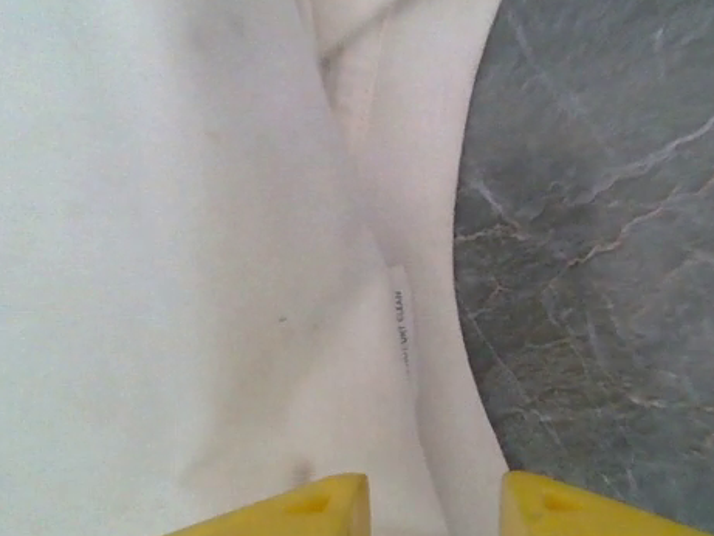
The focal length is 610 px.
How do I reposition the tool tip sideways and up or down so it's aimed at the fabric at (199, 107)?
(1) right 1.8 in and up 1.9 in
(2) right 1.8 in and down 1.9 in
(3) left 1.8 in and up 1.9 in
(4) left 1.8 in and down 1.9 in
=> 3
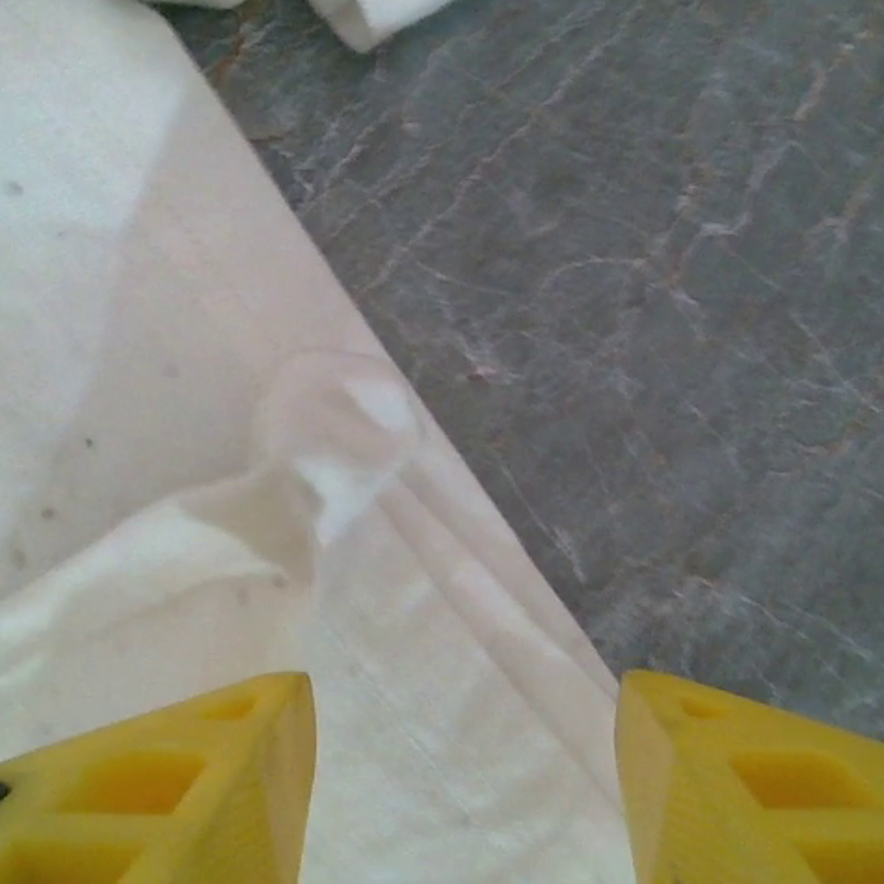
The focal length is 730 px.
How do I reposition the tool tip sideways and up or down so it's aimed at the cloth at (108, 326)?
(1) right 2.3 in and down 1.4 in
(2) left 2.3 in and up 1.4 in
(3) right 2.3 in and up 1.4 in
(4) left 2.3 in and down 1.4 in
=> 2
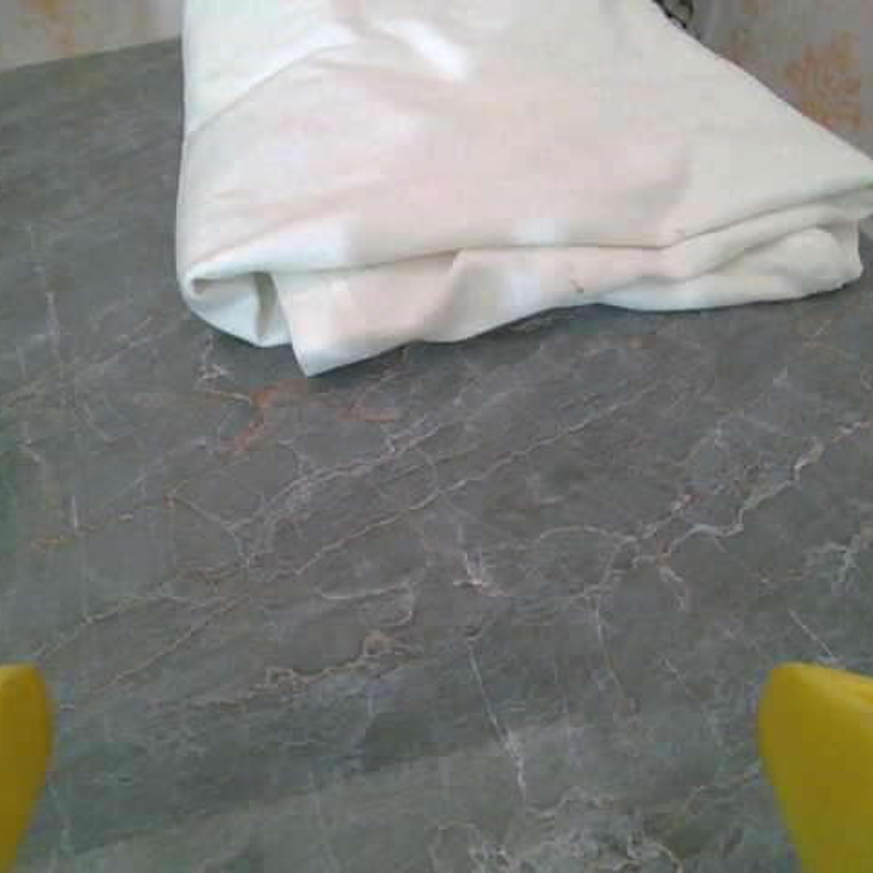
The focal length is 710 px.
How do I reposition the tool tip sideways and up or down so it's aimed at the cloth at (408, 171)?
(1) right 0.1 in and down 1.9 in
(2) right 0.1 in and up 1.9 in
=> 2
